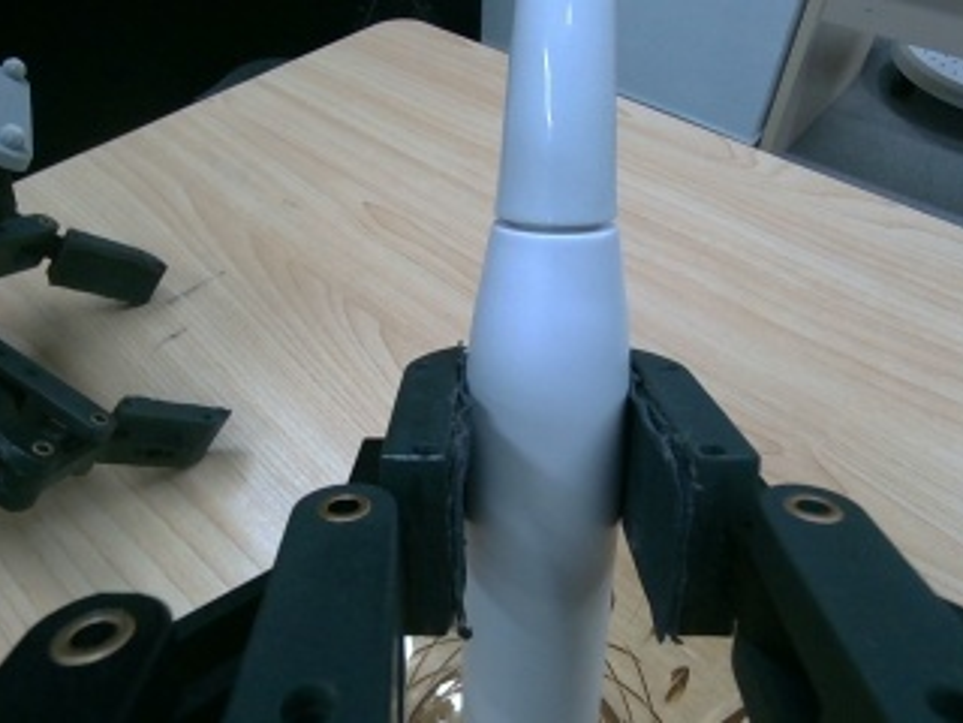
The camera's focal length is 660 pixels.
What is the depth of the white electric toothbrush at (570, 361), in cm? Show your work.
Actual size ≈ 2.2 cm
Edge pixels: (467, 360), (627, 362)
Size in pixels = √((627 - 467)² + (362 - 360)²) = 160 px
Distance = focal length · actual size / size in pixels = 660 · 2.2 / 160 = 9.1 cm
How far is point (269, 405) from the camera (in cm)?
25.9
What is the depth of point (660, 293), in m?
0.297
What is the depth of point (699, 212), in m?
0.335
